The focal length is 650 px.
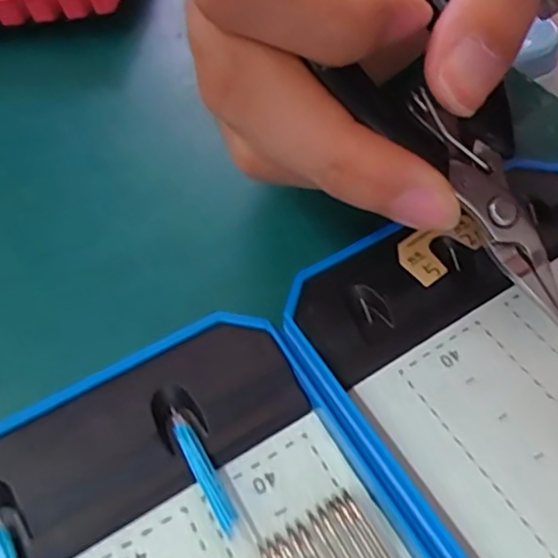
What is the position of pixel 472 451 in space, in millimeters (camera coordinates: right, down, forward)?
(38, 34, 128)

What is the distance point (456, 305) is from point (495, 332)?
0.011 metres

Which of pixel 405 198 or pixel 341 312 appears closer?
pixel 405 198

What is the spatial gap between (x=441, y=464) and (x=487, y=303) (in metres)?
0.040

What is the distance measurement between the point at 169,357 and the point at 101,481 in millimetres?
26

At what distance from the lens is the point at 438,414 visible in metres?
0.133

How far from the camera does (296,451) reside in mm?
133

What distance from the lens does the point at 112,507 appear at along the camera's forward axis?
0.425 ft

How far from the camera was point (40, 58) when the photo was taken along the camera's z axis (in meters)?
0.233

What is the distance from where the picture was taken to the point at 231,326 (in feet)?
0.476

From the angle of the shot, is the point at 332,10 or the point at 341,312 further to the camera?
the point at 341,312

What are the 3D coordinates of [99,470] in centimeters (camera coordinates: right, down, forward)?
(-3.3, 3.5, 13.3)

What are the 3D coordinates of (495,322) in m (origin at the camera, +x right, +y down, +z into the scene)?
(0.050, 0.010, 0.145)

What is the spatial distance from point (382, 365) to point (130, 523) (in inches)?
2.23

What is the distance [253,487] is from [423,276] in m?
0.058

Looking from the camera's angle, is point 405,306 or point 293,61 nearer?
point 293,61

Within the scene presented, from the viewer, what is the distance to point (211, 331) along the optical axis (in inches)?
5.72

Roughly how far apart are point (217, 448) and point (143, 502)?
1.6 centimetres

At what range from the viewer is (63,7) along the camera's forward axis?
234 mm

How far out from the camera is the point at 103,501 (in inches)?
5.13

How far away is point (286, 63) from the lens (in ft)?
0.403
